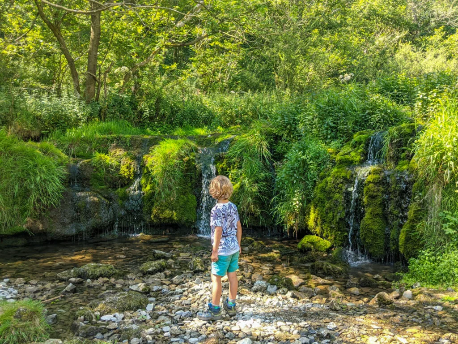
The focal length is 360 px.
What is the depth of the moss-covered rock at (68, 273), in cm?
604.3
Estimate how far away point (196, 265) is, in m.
6.492
